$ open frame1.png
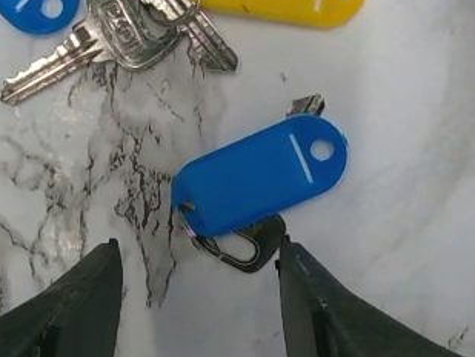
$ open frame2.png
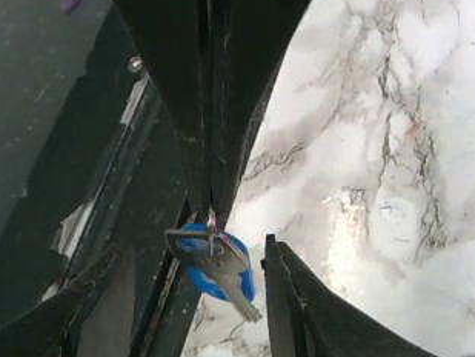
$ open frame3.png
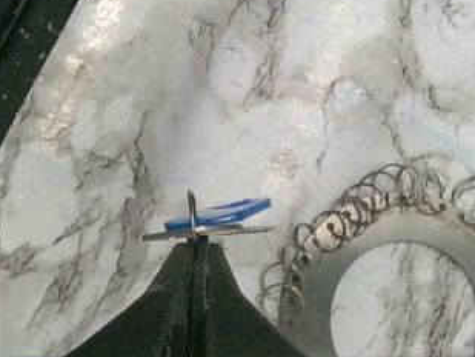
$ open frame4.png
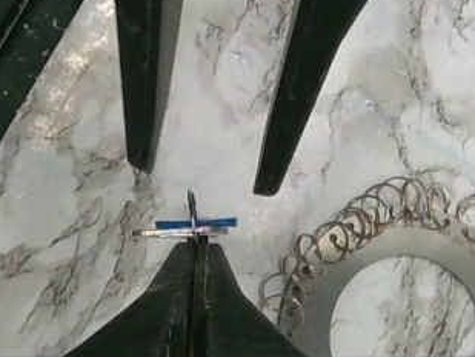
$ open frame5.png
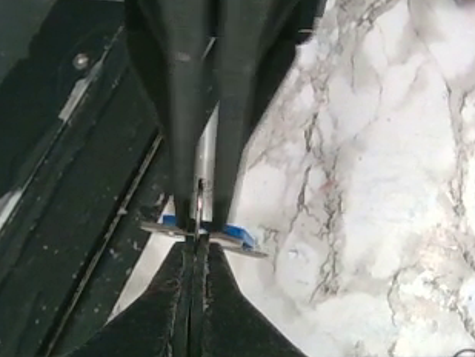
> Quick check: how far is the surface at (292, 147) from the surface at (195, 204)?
26.6 cm
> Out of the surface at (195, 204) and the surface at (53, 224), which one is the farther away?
the surface at (53, 224)
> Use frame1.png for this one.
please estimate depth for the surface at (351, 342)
8.6 cm
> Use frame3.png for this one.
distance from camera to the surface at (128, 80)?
32.5 cm
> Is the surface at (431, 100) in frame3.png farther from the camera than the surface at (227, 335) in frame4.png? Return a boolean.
true
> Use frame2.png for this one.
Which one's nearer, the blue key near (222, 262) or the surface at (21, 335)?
the surface at (21, 335)
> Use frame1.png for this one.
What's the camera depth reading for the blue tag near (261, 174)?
16.1 cm
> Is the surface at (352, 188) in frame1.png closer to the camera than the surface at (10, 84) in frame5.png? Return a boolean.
true
